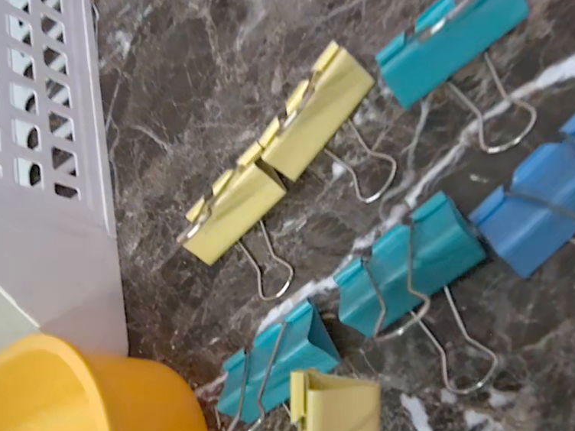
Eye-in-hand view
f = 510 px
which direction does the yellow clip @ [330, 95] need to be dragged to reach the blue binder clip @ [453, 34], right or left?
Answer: Right
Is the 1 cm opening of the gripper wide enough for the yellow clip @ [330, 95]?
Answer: No
